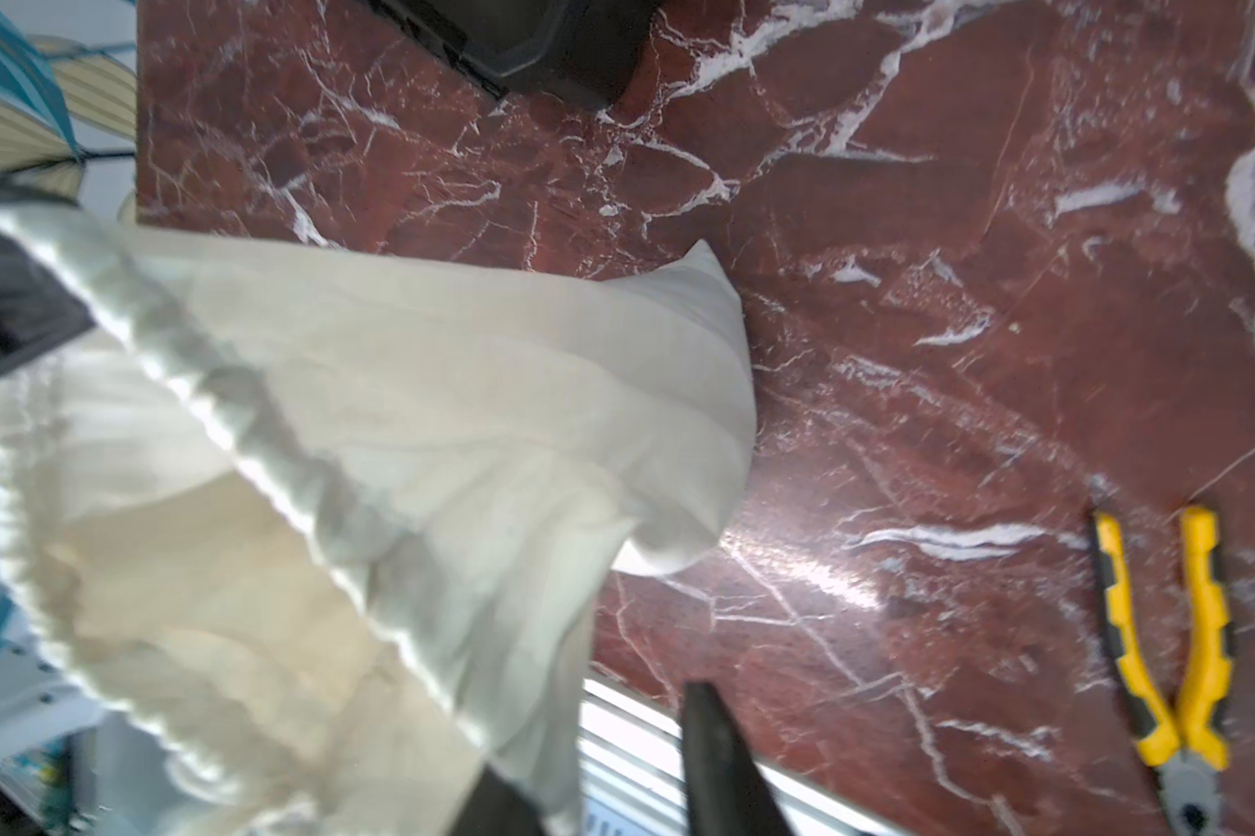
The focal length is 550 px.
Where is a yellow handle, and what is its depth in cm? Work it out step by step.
Location: (1207, 683)
Opposite edges: (1203, 757), (1209, 509)
Size in the image = sqrt((1209 - 1203)^2 + (757 - 509)^2) = 248 px
Physical size ≈ 11.9 cm
Depth = focal length * physical size / size in the image = 550 * 11.9 / 248 = 26.4 cm
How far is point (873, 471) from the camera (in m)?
0.331
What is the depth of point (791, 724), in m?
0.371
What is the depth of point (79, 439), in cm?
10.5
